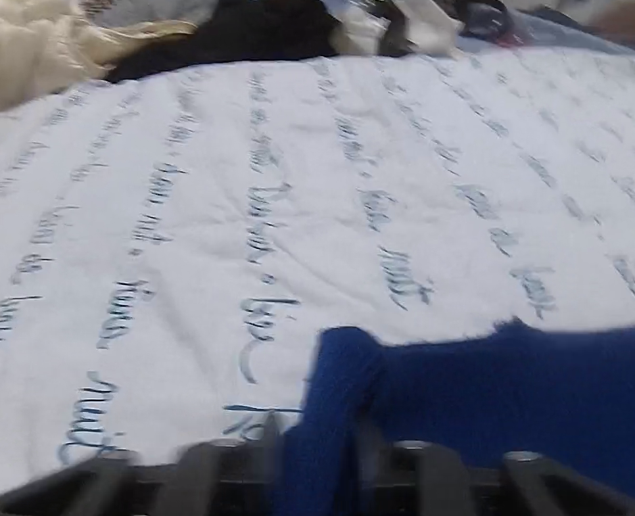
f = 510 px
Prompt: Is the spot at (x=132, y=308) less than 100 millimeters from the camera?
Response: no

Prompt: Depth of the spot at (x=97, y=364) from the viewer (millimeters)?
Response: 191 millimeters

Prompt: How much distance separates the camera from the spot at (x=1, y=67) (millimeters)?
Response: 464 millimeters

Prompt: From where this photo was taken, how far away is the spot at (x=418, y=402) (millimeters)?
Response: 159 millimeters

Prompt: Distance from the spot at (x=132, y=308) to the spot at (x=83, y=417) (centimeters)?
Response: 6.2 centimeters

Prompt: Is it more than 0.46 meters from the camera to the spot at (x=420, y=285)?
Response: no

